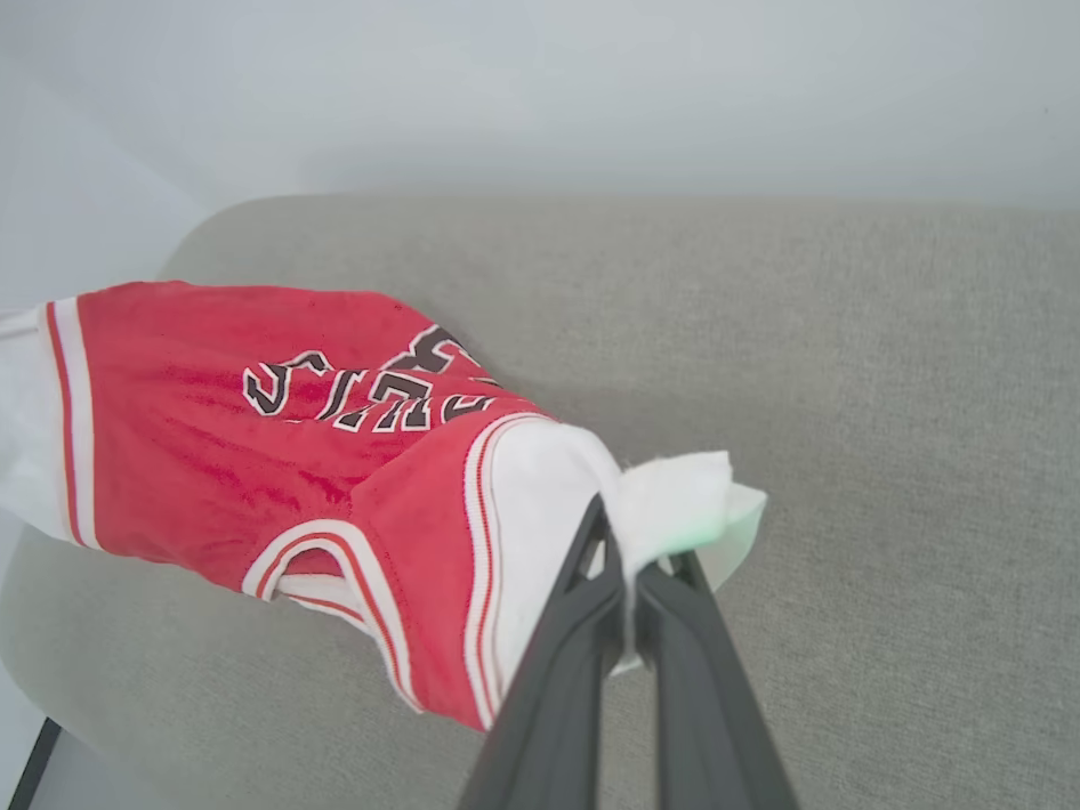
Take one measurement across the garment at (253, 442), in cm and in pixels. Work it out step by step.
Real size ≈ 17.4 cm
Endpoints: (193, 570), (324, 292)
Size in pixels = √((324 - 193)² + (570 - 292)²) = 307 px
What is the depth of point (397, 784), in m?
0.314
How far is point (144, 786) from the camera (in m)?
0.387
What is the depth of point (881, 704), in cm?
25.2
